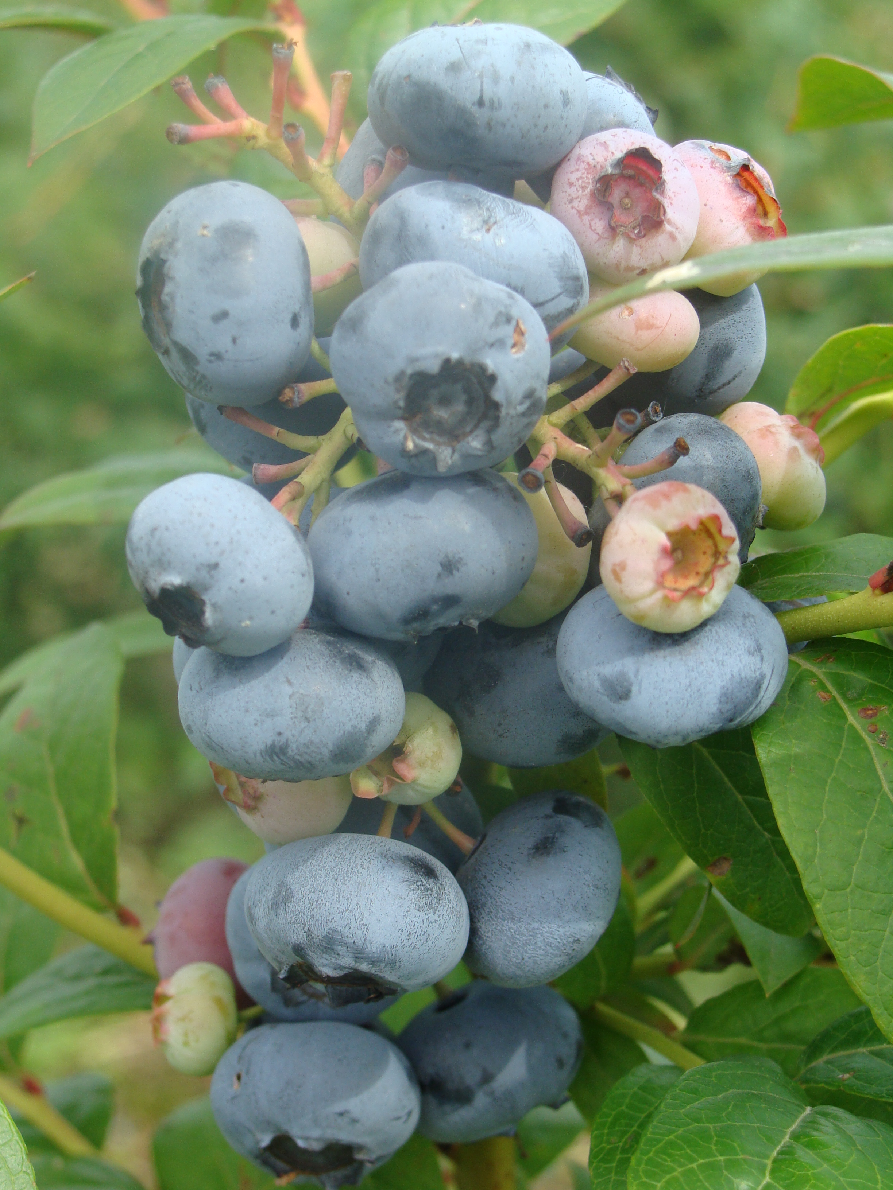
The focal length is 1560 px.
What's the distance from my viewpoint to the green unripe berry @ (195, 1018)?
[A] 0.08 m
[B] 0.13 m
B

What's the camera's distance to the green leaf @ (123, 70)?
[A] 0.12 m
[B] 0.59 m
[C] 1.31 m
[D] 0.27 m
A

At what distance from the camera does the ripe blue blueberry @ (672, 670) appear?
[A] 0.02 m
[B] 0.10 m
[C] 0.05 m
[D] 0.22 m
B

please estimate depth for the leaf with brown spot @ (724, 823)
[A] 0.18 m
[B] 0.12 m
B

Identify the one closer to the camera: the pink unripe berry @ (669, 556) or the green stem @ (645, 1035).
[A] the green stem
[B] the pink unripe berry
B

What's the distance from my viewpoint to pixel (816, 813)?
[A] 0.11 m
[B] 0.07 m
A

